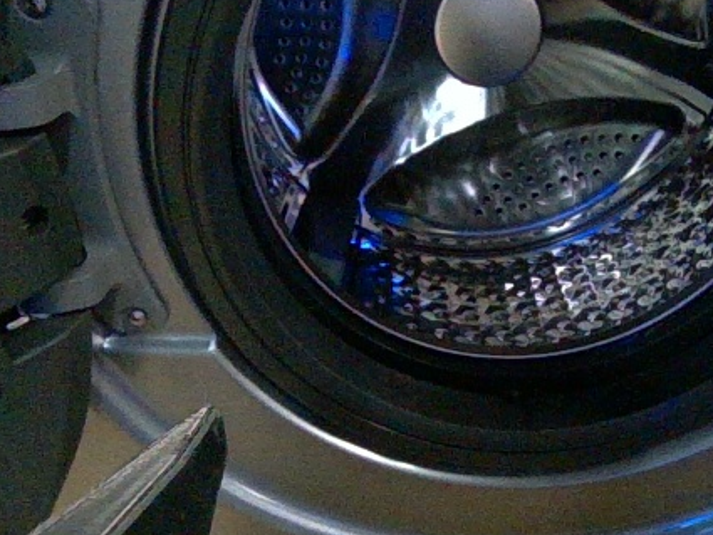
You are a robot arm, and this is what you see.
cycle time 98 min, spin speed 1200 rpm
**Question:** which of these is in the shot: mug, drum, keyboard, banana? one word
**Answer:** Drum

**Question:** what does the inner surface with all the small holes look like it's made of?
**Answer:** It looks like shiny metal, probably stainless steel.

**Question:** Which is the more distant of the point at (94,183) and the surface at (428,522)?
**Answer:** That would be the surface at (428,522).

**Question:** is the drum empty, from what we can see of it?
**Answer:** Yes, no items are visible in the part of the drum in view.

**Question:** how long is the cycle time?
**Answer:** The cycle time is 98 min.

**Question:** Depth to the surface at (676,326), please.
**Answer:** I'd say 430 mm.

